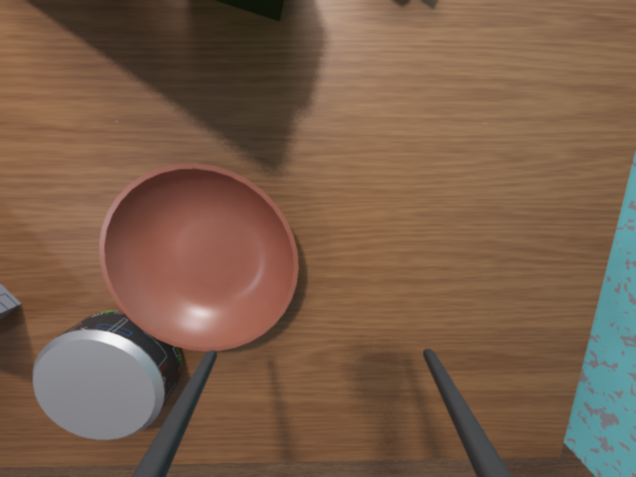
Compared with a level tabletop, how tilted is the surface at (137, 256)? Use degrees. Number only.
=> 40
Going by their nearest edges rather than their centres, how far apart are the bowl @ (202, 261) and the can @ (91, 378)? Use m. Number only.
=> 0.007
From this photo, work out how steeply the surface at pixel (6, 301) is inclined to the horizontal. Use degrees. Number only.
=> 90
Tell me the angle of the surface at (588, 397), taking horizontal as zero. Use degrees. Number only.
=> 90
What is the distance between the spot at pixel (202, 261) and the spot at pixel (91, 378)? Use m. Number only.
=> 0.099
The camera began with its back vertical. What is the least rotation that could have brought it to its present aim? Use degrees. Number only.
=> 77
